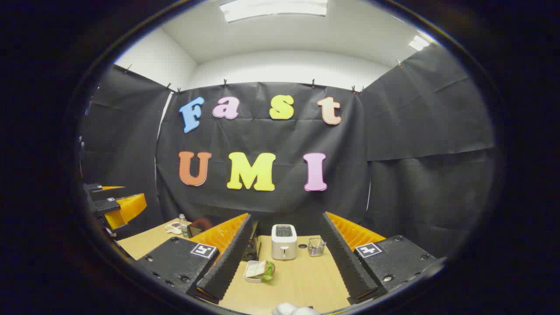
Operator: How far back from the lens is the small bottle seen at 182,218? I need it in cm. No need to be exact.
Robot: About 57 cm
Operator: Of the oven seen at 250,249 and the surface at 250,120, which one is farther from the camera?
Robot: The surface at 250,120
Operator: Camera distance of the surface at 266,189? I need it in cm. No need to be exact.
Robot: About 100 cm
